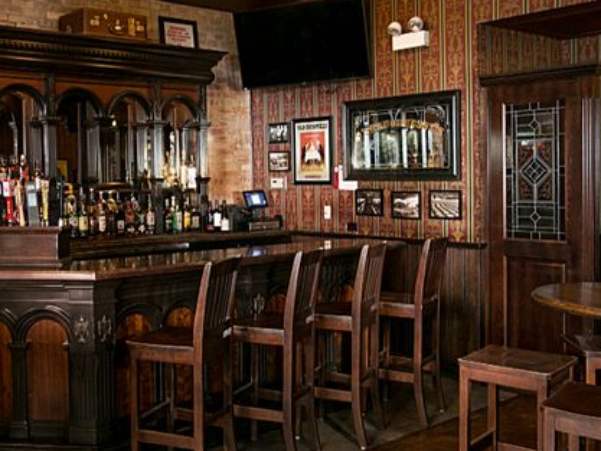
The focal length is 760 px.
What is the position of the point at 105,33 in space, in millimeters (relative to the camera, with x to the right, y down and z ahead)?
(-1773, -1752, 6715)

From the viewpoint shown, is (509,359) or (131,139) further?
(131,139)

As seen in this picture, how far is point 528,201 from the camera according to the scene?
6.19 m

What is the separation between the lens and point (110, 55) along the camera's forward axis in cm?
679

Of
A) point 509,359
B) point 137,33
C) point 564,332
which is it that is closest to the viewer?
point 509,359

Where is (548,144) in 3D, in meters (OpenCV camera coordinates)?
(1.89, -0.62, 6.03)

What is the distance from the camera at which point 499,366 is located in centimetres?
360

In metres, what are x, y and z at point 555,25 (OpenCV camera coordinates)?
(2.17, -1.72, 6.67)

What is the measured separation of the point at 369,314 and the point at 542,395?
4.90ft

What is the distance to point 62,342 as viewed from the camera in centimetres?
416

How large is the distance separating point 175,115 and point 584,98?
13.0 feet

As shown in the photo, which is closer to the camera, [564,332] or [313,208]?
[564,332]

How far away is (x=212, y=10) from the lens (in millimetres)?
8232

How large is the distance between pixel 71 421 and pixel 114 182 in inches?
135

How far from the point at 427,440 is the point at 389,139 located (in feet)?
10.2

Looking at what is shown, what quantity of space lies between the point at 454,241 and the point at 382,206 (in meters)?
0.82

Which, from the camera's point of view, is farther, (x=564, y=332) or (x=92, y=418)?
(x=564, y=332)

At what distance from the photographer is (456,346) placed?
6.71 metres

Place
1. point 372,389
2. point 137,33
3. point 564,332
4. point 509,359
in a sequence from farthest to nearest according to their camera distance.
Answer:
1. point 137,33
2. point 564,332
3. point 372,389
4. point 509,359

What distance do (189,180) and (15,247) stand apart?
355 centimetres

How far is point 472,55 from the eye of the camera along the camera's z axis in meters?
6.47

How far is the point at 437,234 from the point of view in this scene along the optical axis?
6.78 m

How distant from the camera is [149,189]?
24.0ft
